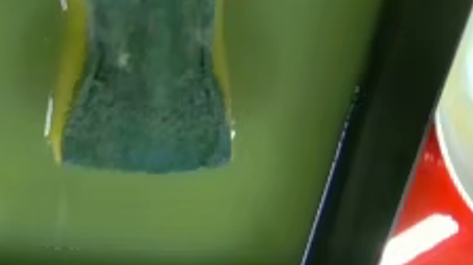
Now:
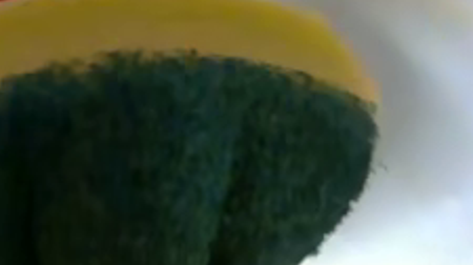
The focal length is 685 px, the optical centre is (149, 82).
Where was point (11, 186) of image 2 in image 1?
moved
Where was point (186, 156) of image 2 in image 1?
moved
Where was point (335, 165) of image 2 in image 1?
on the gripper
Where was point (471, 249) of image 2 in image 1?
out of view
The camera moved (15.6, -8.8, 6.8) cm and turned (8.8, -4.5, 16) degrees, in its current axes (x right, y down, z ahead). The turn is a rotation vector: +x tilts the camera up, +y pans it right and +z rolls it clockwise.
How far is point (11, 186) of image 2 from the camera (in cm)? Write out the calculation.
In image 1: it moved, so can't triangulate
Depth ≈ 7.0 cm
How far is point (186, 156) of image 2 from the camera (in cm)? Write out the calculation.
In image 1: it moved, so can't triangulate
Depth ≈ 6.8 cm
